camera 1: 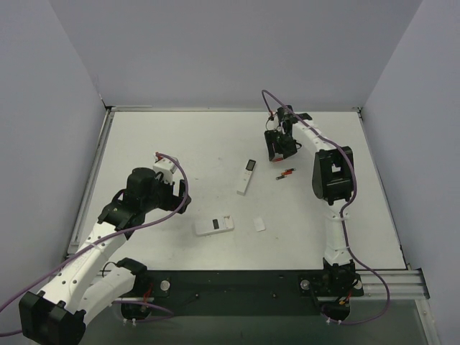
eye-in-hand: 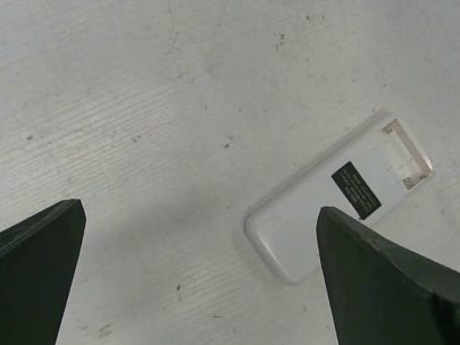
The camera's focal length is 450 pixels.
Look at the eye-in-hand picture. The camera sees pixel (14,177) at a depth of 27.2 cm.
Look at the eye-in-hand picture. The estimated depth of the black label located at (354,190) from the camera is 29.4 cm.
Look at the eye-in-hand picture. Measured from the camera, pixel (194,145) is 29.3 cm away.
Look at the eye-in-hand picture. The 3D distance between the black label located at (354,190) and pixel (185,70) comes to 13.5 cm.
